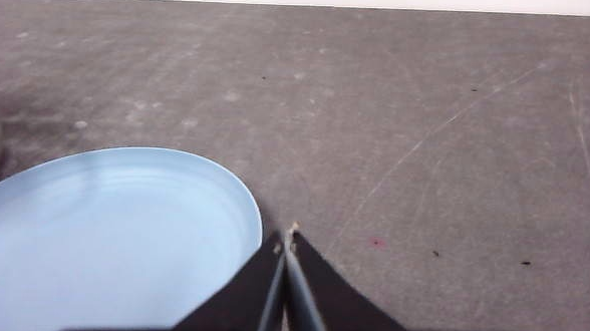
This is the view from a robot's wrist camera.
How far is the blue plate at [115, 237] from me, looking through this camera? Use inches. Digits only.

11.8

How far across, left or right, is the blue plate from the jaws? Use inches.

left 4.4

